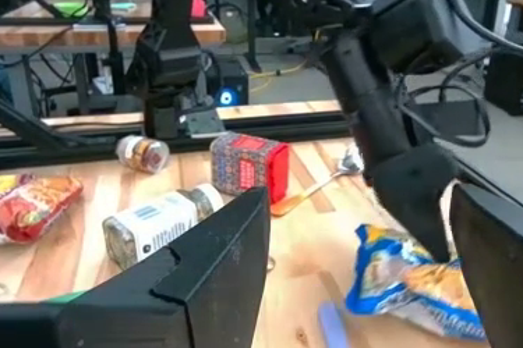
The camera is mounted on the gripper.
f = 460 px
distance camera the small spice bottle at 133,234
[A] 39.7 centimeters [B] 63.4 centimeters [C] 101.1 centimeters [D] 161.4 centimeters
[A] 39.7 centimeters
